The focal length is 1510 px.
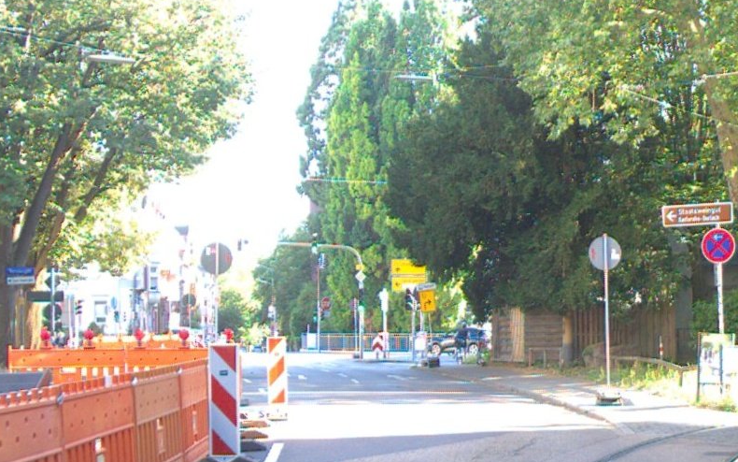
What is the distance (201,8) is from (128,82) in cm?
353

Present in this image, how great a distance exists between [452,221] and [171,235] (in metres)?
22.8

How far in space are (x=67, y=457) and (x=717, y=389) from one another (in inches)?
815

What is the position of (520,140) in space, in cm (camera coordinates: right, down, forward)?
(443, -252, 4392)

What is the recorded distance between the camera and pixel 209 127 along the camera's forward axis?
164ft

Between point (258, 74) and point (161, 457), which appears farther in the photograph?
point (258, 74)

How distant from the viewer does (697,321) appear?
47.8 meters

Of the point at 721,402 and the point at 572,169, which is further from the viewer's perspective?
the point at 572,169

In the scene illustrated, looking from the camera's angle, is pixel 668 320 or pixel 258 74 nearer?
pixel 668 320

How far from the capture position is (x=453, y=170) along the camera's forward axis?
46485mm

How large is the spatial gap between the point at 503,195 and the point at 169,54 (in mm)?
11665

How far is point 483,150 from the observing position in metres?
44.9

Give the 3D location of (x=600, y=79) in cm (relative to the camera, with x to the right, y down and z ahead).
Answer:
(613, -385, 3993)

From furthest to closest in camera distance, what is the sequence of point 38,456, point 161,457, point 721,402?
point 721,402
point 161,457
point 38,456

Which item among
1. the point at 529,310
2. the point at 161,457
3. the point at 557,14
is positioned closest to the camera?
the point at 161,457

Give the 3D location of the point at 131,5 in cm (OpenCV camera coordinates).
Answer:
(-677, -615, 4456)

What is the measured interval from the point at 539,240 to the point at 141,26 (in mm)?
13117

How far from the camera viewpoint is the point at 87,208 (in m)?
56.7

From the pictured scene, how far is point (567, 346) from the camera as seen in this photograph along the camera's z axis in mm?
46582

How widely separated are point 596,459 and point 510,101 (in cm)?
2989

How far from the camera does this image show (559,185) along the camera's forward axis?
146ft

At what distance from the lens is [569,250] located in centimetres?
4336

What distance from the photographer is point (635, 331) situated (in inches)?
1804
